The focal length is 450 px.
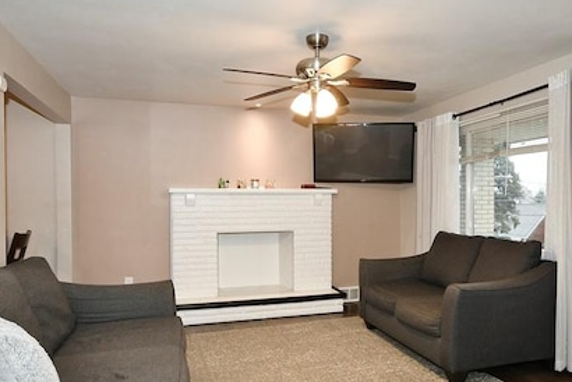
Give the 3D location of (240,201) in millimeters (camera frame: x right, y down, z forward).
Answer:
(-495, 128, 5118)

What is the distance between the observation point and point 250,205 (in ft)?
16.9

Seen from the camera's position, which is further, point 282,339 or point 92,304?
point 282,339

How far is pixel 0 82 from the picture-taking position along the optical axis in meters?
2.86

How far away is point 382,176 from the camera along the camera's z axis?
5.41 metres

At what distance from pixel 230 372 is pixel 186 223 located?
2.12 meters

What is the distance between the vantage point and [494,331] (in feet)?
9.44

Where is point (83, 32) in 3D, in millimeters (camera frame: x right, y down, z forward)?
(-1333, -1044, 3171)

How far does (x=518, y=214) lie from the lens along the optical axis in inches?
155

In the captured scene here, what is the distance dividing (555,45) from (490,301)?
1.92m

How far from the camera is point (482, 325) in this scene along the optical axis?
2854mm

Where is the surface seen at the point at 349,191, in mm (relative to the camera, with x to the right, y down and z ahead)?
(836, 17, 5729)

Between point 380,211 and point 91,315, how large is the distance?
149 inches

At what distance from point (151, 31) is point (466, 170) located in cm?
331

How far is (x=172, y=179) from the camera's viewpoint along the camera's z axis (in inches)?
207

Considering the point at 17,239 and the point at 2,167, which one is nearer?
the point at 2,167

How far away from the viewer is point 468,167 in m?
4.62

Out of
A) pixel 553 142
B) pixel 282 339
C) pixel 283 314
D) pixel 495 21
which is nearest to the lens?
pixel 495 21

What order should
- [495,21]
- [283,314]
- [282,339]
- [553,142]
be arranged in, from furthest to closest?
1. [283,314]
2. [282,339]
3. [553,142]
4. [495,21]

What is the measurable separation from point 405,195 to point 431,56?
2634 mm

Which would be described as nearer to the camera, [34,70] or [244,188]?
[34,70]

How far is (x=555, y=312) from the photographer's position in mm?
3052

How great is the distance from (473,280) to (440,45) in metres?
1.91
